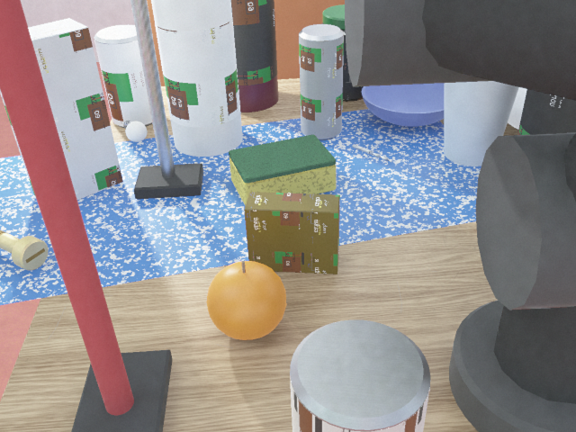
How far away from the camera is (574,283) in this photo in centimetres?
30.1

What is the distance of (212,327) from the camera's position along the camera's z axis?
490 millimetres

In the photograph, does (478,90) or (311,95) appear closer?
(478,90)

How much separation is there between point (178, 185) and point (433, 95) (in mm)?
390

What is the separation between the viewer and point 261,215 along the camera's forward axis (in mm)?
509

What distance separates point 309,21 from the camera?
1130 millimetres

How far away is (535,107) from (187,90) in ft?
1.23

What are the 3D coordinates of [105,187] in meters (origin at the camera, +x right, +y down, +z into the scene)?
(-0.207, -0.032, 0.673)

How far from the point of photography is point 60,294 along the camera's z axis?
0.53 metres

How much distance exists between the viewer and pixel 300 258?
0.53 metres

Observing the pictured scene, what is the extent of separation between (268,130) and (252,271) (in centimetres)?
36.0

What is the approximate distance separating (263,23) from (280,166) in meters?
0.25

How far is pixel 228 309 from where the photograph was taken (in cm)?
44.3

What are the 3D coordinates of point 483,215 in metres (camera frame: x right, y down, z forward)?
(0.124, 0.000, 0.372)

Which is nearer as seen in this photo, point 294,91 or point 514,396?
point 514,396

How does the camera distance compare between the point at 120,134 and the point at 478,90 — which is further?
the point at 120,134

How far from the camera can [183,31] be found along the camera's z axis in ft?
2.10
